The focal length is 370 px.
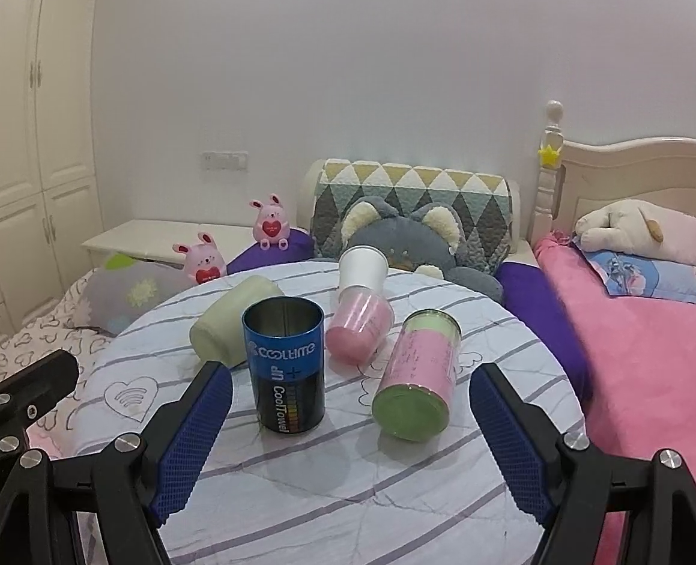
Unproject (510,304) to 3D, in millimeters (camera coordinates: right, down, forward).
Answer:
(403, 57, 861)

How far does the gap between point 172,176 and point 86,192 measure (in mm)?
650

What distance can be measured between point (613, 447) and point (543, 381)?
0.309 metres

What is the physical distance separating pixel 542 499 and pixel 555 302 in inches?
35.89

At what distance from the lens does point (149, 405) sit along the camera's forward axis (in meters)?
0.317

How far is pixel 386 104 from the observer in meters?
1.210

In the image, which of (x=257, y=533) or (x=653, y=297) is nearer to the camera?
(x=257, y=533)

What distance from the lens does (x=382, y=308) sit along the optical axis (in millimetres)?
416

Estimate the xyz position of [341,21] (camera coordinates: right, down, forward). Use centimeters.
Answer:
(-2.5, -94.4, 110.1)

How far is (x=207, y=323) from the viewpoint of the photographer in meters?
0.361

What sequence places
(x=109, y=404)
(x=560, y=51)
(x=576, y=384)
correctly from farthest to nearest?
(x=560, y=51)
(x=576, y=384)
(x=109, y=404)

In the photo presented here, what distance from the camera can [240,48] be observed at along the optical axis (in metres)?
1.230

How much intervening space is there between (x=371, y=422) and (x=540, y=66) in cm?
127.4

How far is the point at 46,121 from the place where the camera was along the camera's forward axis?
127.8 centimetres

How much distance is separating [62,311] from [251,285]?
1316mm

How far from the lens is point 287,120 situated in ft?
4.363

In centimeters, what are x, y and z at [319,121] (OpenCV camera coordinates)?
(-10.9, -60.5, 130.3)

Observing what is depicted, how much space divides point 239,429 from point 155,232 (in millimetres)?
1524

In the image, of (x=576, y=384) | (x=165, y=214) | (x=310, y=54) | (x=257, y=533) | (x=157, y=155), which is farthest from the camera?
(x=165, y=214)

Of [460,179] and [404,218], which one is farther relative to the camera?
[460,179]

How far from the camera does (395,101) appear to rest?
1.196 metres

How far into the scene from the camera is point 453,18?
1.001 m

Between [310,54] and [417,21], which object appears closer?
[417,21]
